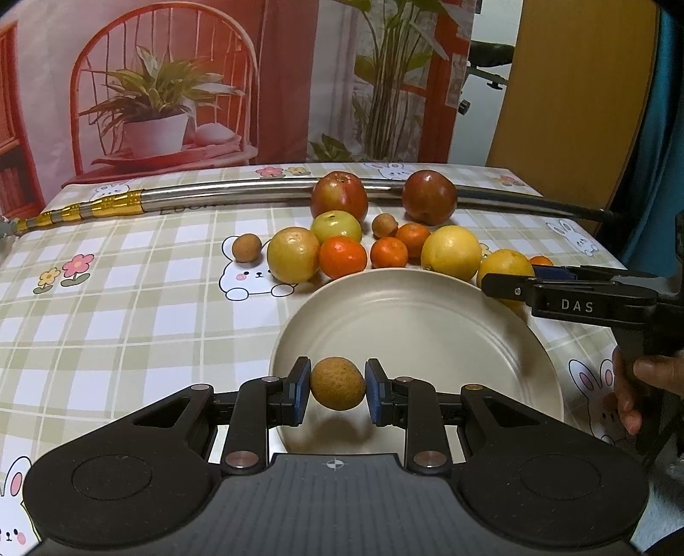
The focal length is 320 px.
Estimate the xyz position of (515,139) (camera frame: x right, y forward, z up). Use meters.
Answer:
(0.392, 0.561, 0.324)

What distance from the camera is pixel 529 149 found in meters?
0.545

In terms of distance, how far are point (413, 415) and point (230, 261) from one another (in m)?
0.242

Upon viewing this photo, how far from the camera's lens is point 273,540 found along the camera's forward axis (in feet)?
0.125

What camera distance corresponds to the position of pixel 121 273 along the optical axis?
256mm

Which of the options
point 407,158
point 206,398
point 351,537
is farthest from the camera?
point 407,158

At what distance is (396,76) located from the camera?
23.22 inches

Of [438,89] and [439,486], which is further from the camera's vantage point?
[438,89]

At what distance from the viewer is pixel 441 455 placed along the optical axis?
6.0 cm

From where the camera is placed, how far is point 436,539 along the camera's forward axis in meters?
0.037

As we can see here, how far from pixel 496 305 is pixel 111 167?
723mm

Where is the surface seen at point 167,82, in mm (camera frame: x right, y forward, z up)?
(-323, 457, 395)

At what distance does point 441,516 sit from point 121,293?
287 millimetres

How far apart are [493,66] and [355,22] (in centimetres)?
55.4

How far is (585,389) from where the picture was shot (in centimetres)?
20.1

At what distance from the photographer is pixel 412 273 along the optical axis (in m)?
0.248

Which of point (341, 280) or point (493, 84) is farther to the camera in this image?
point (493, 84)

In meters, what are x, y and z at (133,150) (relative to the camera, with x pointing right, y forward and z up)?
(-0.419, 0.520, 0.285)

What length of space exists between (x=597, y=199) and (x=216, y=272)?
71.5 centimetres

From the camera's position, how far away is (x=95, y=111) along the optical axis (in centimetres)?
42.7

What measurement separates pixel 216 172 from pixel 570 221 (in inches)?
23.71

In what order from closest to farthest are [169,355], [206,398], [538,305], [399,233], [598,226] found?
[206,398], [538,305], [169,355], [399,233], [598,226]
